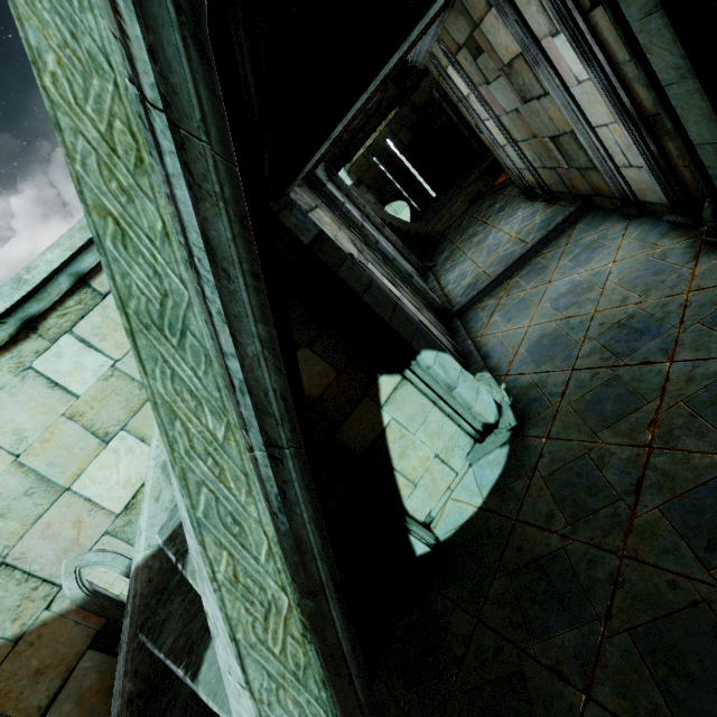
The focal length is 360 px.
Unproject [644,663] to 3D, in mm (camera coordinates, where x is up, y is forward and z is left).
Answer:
(-1914, 2248, -1795)

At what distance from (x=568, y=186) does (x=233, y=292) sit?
7571mm

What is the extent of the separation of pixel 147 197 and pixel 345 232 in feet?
17.0

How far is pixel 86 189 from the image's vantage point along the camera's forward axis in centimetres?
74

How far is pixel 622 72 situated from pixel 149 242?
15.9 ft

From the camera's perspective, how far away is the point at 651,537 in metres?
2.64

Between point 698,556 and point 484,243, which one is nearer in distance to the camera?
point 698,556

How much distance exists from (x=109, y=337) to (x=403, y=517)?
3297 mm

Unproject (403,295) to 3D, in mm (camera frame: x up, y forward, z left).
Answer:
(1012, 5734, -726)

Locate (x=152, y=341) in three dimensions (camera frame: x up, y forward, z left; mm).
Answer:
(38, 781, 448)

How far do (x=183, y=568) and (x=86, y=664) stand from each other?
5.60 feet

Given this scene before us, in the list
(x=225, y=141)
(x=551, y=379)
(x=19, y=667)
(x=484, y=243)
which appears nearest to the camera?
(x=225, y=141)

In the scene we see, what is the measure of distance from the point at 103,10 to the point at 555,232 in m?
7.29

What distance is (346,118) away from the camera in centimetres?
310

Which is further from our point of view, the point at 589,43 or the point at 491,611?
the point at 589,43

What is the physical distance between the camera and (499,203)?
10.1m

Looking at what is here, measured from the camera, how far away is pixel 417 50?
24.5 ft

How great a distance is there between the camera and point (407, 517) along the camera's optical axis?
12.7 ft

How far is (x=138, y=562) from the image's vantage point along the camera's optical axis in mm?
2479

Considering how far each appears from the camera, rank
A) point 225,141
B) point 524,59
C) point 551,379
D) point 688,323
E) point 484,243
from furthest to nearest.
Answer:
point 484,243
point 524,59
point 551,379
point 688,323
point 225,141

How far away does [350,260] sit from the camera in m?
3.67

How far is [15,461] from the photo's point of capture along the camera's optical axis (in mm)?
2578
